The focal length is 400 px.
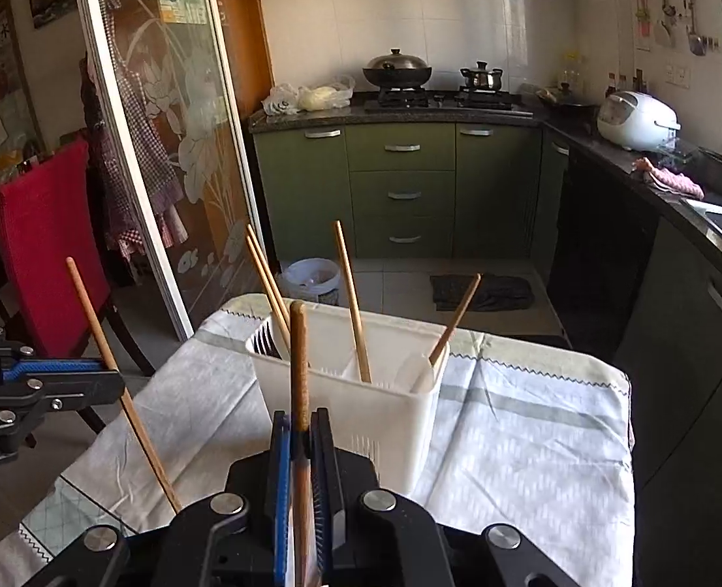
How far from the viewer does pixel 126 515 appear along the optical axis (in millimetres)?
310

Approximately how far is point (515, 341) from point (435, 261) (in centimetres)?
151.8

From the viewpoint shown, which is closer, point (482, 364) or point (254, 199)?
point (482, 364)

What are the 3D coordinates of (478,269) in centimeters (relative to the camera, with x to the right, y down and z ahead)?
(59.4, -12.4, 197.5)

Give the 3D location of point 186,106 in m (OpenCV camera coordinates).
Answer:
(-0.526, -0.610, 1.096)

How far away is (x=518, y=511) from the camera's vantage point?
316mm

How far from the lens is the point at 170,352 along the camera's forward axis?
158.2 centimetres

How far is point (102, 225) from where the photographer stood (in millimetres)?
1336

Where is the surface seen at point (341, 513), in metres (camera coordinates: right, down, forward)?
(-0.003, 0.045, 0.075)

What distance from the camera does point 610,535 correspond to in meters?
0.275

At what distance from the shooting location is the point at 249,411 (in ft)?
1.420

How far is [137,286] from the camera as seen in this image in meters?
2.067

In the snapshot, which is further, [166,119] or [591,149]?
[591,149]

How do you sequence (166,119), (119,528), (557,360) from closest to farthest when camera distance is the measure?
(119,528), (557,360), (166,119)

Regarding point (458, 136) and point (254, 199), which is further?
point (254, 199)

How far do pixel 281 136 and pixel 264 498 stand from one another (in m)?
1.731

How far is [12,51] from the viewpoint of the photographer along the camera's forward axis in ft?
5.508

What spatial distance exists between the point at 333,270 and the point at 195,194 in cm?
71.9

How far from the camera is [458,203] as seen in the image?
1767mm

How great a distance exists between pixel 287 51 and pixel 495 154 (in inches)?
47.22

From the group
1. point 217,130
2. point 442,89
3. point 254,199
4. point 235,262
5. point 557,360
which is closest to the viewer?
point 557,360

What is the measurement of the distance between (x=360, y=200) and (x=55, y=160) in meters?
1.269

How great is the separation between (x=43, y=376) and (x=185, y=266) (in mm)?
1069
